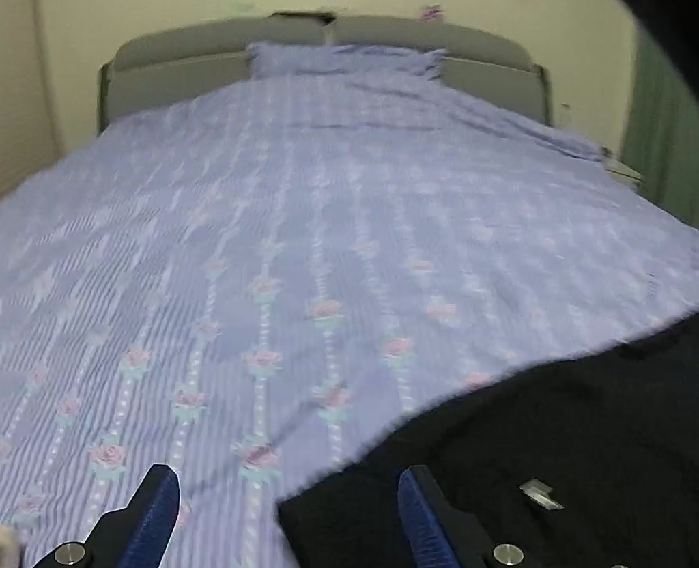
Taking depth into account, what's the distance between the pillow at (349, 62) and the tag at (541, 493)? 149.1 centimetres
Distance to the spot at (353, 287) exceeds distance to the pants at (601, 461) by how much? 16.8 centimetres
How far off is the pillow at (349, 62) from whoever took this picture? 136.9 centimetres
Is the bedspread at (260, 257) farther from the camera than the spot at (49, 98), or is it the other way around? the spot at (49, 98)
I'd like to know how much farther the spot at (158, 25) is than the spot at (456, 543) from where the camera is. 141.1 centimetres
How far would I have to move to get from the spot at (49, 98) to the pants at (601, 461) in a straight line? 234.2 centimetres
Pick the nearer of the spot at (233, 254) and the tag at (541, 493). the tag at (541, 493)
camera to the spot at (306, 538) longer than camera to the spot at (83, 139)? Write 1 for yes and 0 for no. 0
